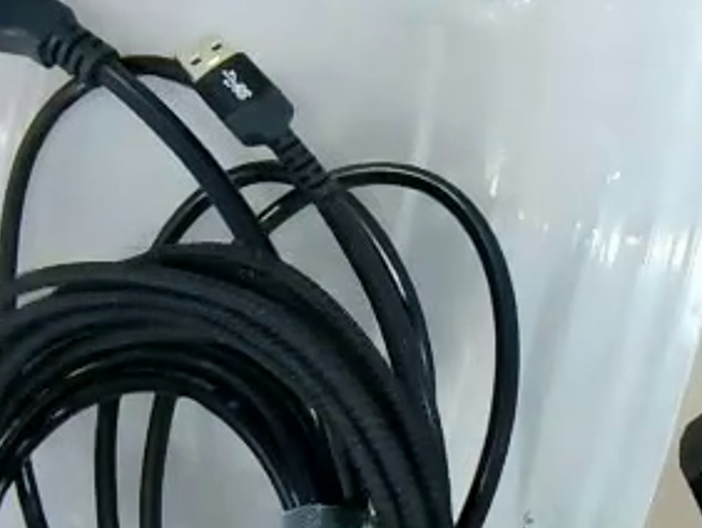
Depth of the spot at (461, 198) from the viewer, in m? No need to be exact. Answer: 0.23
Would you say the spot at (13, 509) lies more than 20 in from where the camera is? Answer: no
